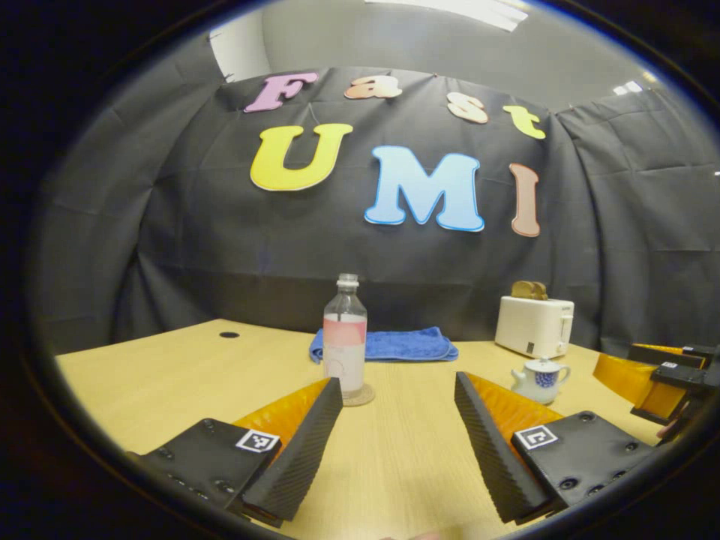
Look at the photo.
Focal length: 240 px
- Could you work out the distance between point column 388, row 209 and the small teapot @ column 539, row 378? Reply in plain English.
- I'd say 23.7 inches.
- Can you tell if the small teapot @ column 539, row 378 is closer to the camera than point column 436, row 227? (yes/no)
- Yes.
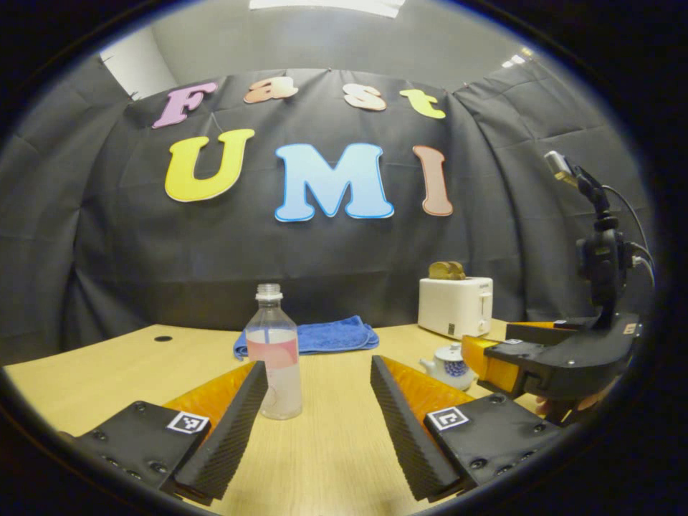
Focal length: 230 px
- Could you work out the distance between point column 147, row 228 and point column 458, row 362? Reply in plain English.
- I'd say 36.3 inches.
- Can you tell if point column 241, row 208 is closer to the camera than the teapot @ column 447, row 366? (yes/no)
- No.
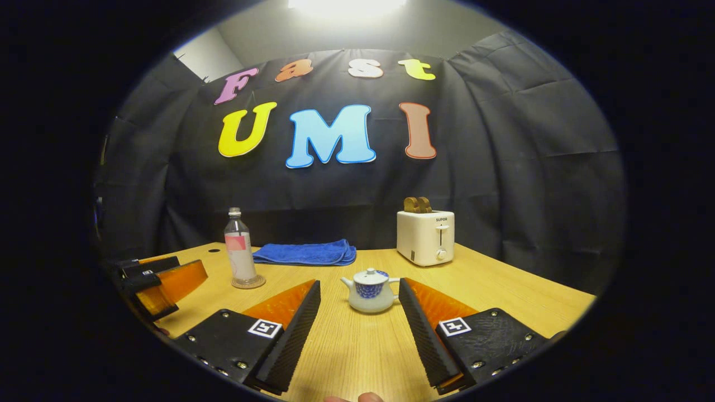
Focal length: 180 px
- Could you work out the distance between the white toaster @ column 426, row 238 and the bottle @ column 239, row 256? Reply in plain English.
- I'd say 17.4 inches.
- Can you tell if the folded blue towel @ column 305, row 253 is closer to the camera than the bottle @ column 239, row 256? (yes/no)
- No.
